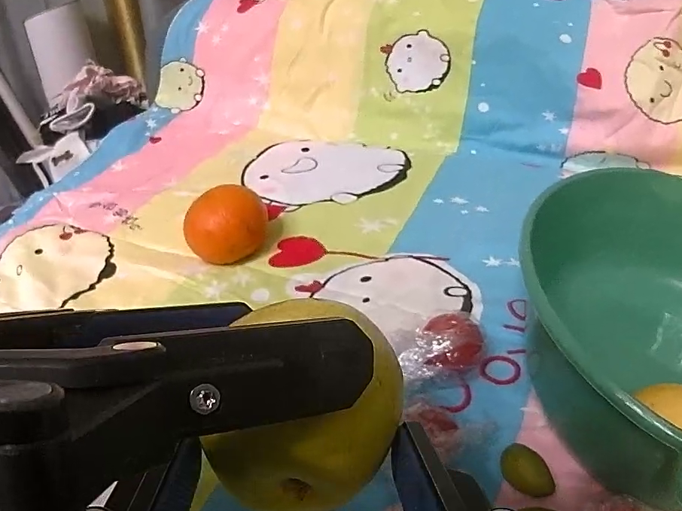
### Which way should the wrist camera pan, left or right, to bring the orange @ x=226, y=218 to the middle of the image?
left

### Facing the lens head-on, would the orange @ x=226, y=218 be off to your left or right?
right

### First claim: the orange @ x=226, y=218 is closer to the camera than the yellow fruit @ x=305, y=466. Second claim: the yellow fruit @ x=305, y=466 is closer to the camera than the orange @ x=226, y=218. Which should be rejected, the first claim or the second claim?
the first claim

